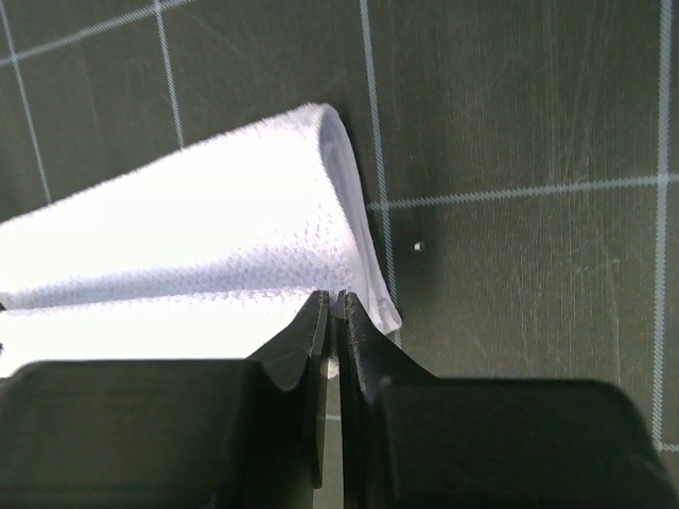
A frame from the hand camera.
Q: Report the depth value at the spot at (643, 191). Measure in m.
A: about 0.152 m
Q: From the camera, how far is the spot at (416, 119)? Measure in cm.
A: about 17.4 cm
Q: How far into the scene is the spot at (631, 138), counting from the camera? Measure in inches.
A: about 5.9 in
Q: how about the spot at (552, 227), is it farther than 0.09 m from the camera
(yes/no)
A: yes
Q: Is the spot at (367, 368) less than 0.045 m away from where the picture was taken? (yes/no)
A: no
